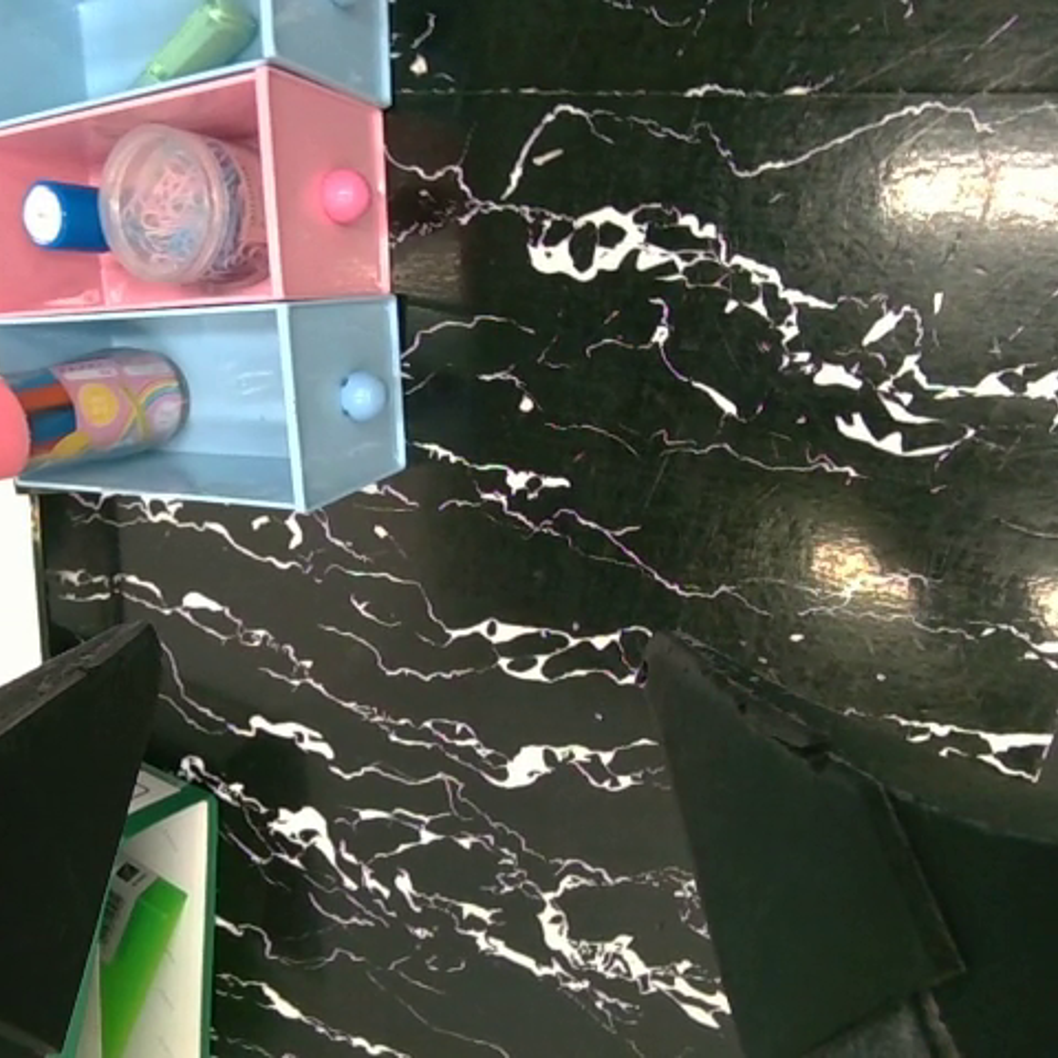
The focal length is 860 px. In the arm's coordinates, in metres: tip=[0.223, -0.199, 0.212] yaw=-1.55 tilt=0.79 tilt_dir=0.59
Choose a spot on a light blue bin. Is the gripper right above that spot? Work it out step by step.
Light blue bin: pixel (270, 439)
Spot straight below the gripper: (667, 487)
Offset right in the image ≈ -0.182 m
Offset up in the image ≈ 0.007 m
Image right, in the arm's axes = (cos(yaw), sin(yaw)) = (cos(-1.55), sin(-1.55)) = (0.021, -1.000)
Image up, in the arm's axes = (-sin(yaw), cos(yaw)) = (1.000, 0.021)
Move = offset right · image right + offset up · image up = -0.182 · (0.021, -1.000) + 0.007 · (1.000, 0.021) = (0.003, 0.182) m
Goal = tip + move = (0.223, -0.199) + (0.003, 0.182) = (0.226, -0.017) m
Distance to move = √(0.003² + 0.182²) = 0.182 m
Lined up (within 0.02 m)? 0.182 ≥ 0.02, so no
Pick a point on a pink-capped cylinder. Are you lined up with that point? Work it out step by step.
Pink-capped cylinder: pixel (117, 402)
Spot straight below the gripper: (667, 487)
Offset right in the image ≈ -0.229 m
Offset up in the image ≈ 0.025 m
Image right, in the arm's axes = (cos(yaw), sin(yaw)) = (cos(-1.55), sin(-1.55)) = (0.021, -1.000)
Image up, in the arm's axes = (-sin(yaw), cos(yaw)) = (1.000, 0.021)
Move = offset right · image right + offset up · image up = -0.229 · (0.021, -1.000) + 0.025 · (1.000, 0.021) = (0.020, 0.230) m
Goal = tip + move = (0.223, -0.199) + (0.020, 0.230) = (0.243, 0.031) m
Distance to move = √(0.020² + 0.230²) = 0.231 m
Lined up (within 0.02 m)? 0.231 ≥ 0.02, so no
